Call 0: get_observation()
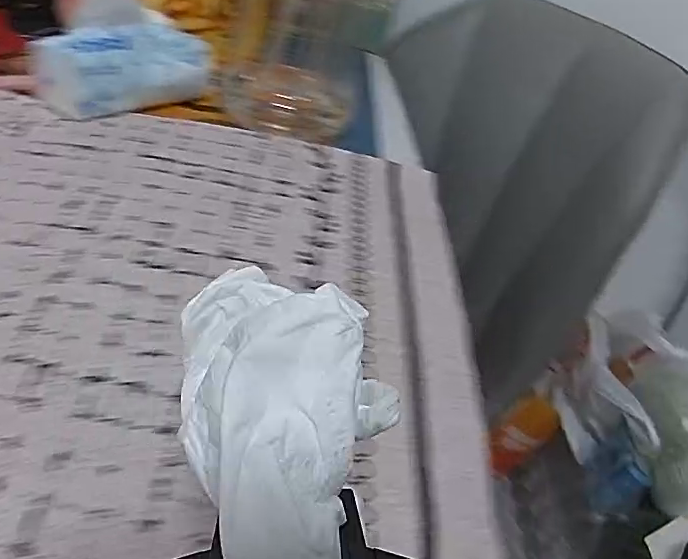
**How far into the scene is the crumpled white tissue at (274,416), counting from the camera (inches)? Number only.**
4.1

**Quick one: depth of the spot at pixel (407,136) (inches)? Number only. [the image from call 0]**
23.5

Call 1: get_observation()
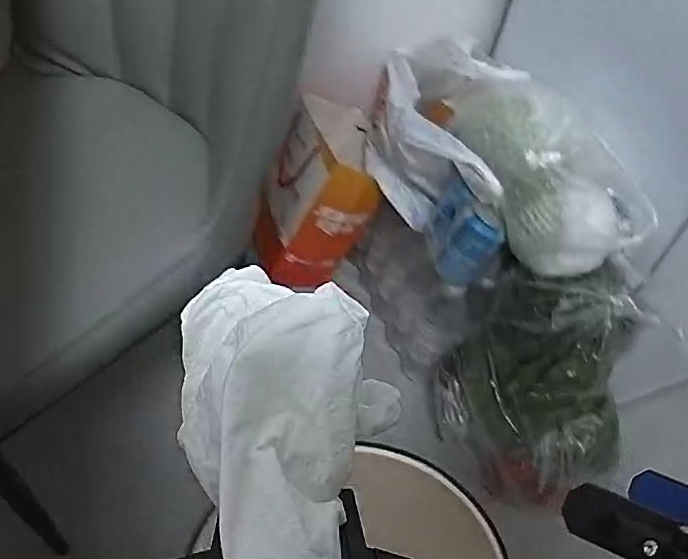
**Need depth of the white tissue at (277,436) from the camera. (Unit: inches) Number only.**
3.9

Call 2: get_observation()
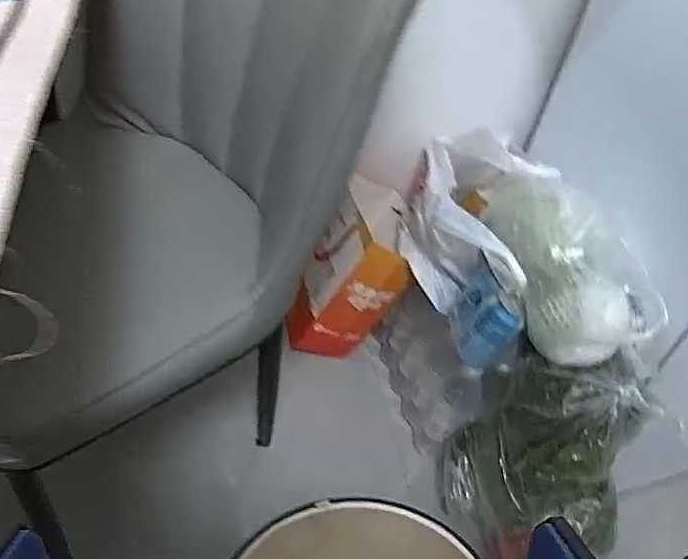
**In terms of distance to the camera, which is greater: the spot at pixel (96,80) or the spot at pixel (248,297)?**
spot at pixel (96,80)

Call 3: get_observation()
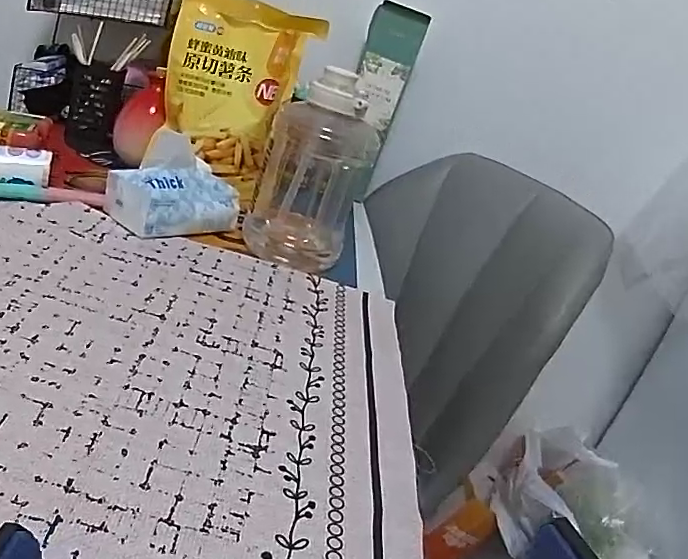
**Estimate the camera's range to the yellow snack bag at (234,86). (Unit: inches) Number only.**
31.6

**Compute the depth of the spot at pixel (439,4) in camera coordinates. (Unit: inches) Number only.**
40.4

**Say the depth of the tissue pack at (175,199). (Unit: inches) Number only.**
25.8

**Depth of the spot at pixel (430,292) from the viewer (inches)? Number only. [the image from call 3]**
41.3

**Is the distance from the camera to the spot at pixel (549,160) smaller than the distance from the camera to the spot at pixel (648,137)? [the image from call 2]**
No

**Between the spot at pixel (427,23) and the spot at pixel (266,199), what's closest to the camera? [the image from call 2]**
spot at pixel (266,199)

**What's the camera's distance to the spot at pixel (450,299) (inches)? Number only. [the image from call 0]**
14.8

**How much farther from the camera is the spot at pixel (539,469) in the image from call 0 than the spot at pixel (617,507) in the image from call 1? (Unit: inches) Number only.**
37.7

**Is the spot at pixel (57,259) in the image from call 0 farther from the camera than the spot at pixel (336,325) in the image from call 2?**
No

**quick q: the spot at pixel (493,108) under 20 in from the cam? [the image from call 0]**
No

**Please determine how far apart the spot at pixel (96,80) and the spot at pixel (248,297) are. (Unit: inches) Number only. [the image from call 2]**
15.6

